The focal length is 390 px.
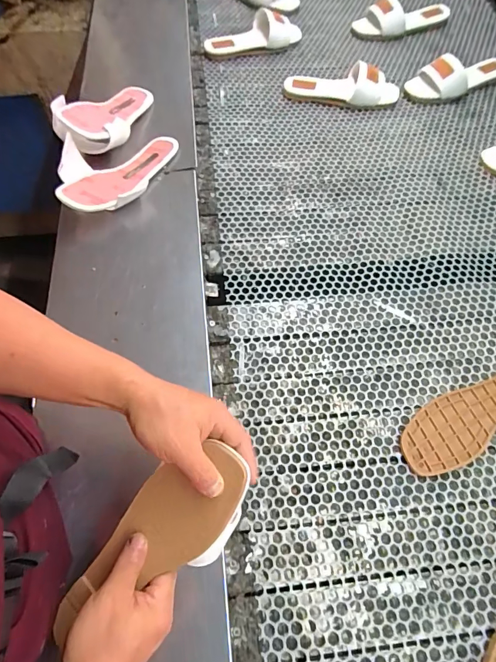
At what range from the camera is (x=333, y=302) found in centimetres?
63.6

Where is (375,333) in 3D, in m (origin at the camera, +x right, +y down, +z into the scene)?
(0.199, 0.004, 0.609)

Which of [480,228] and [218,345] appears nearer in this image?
[218,345]

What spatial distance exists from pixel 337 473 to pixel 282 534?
10.4cm

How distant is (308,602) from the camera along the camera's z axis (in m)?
0.438

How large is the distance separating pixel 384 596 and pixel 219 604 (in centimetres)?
19.1

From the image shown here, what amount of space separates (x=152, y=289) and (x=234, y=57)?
0.705 meters

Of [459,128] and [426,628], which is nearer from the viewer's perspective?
[426,628]

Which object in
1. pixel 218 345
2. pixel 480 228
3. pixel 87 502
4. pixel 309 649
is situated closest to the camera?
pixel 309 649

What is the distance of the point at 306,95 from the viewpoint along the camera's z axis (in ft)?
2.983

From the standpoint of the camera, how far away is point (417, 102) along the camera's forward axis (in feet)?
2.977

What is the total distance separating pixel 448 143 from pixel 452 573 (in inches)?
31.73

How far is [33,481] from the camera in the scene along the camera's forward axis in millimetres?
311

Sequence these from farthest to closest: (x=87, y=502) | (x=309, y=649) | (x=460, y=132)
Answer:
(x=460, y=132)
(x=87, y=502)
(x=309, y=649)

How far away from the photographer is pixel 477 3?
1118 millimetres

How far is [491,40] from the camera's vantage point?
3.426ft

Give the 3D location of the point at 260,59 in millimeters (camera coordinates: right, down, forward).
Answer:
(31, -664, 982)

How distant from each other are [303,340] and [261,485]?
22.2 centimetres

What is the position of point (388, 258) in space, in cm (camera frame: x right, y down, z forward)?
(24.5, -12.5, 68.1)

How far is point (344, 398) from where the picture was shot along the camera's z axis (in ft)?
1.835

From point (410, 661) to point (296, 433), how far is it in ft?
0.894

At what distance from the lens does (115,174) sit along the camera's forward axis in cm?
71.1

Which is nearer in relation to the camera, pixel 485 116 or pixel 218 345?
pixel 218 345
